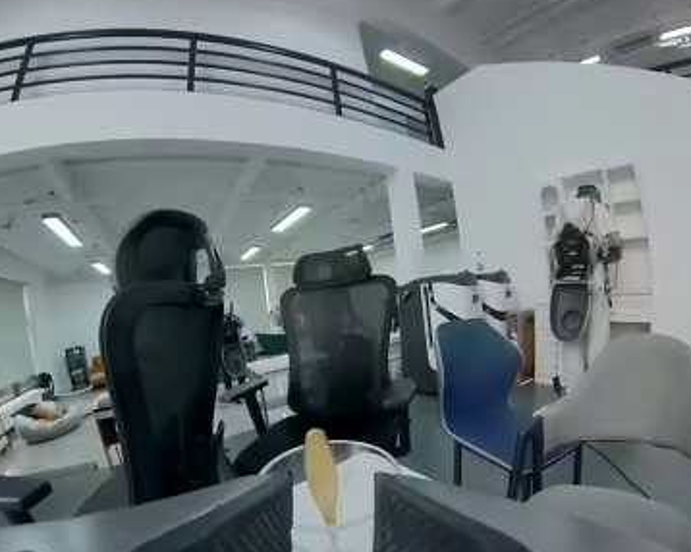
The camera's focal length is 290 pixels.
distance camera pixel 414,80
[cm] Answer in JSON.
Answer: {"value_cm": 542.8}
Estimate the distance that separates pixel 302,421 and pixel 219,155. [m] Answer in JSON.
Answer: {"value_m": 2.301}
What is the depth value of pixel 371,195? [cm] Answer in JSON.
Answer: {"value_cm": 433.3}
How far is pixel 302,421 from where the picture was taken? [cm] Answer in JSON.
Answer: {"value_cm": 107.1}
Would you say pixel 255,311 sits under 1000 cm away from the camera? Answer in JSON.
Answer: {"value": true}
